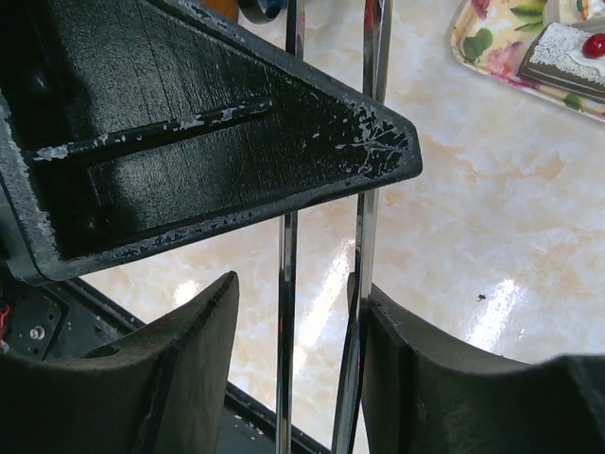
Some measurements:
is the surface at <161, 18> behind the surface at <263, 342> depth-wise

no

is the surface at <106, 189> behind the surface at <193, 268> depth-wise

no

is the surface at <593, 314> behind the surface at <226, 304> depth-wise

yes

I want to know how far the surface at <453, 320> is from the camera. (Unit: mm)

282 millimeters

